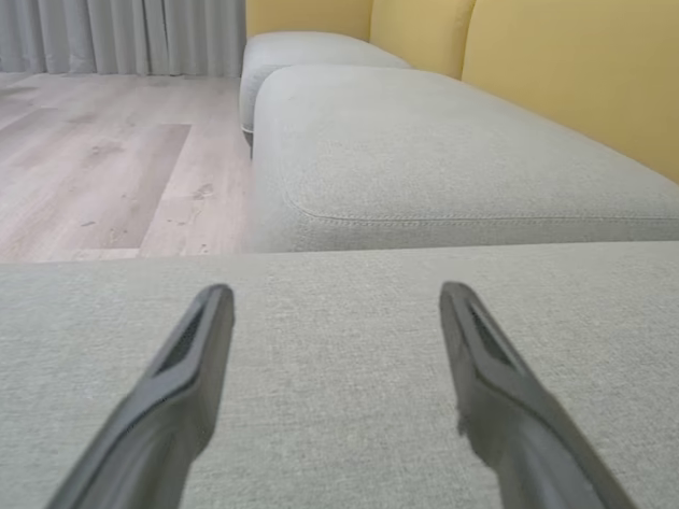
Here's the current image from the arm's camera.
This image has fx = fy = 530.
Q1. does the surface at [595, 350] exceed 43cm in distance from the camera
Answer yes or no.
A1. no

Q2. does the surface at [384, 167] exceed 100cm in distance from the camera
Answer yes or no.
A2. no

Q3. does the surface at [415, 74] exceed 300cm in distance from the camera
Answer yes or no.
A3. no

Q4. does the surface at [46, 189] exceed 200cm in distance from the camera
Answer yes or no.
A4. no

